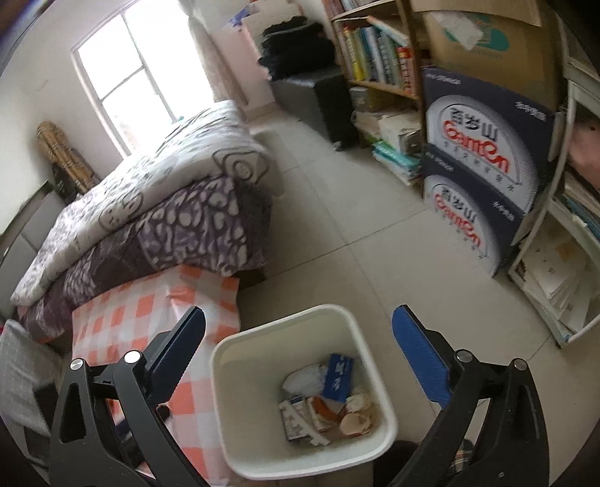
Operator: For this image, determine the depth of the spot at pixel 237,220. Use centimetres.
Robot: 51.2
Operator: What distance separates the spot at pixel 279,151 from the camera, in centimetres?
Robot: 133.5
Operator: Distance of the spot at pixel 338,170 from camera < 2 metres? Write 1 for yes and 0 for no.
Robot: 1
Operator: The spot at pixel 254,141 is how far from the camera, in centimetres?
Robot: 65.4
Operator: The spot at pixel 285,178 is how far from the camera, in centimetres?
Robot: 108.8
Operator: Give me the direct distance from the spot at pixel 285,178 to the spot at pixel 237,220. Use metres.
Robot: 0.639
